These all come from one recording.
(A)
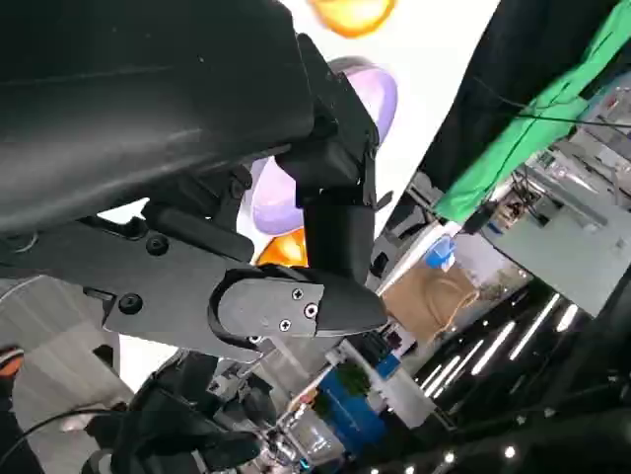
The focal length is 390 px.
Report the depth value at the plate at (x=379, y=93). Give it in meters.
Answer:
0.37
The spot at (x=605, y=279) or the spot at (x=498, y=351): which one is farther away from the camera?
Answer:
spot at (x=498, y=351)
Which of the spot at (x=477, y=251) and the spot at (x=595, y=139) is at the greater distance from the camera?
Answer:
spot at (x=477, y=251)
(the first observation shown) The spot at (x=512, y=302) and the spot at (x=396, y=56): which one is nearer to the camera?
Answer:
spot at (x=396, y=56)
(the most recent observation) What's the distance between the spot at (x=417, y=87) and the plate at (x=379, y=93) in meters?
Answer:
0.13
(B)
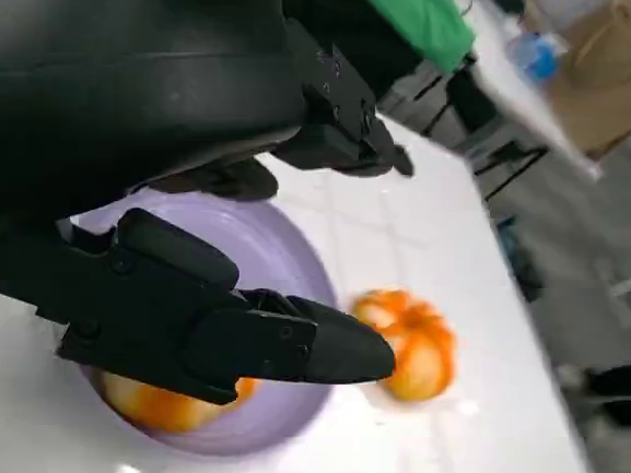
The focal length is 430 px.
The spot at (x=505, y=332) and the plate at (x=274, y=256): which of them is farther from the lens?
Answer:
spot at (x=505, y=332)
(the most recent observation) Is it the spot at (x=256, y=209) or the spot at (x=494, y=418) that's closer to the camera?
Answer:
spot at (x=256, y=209)
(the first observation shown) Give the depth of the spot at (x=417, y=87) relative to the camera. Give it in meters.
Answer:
0.47
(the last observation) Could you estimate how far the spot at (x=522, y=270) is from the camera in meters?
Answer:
1.28
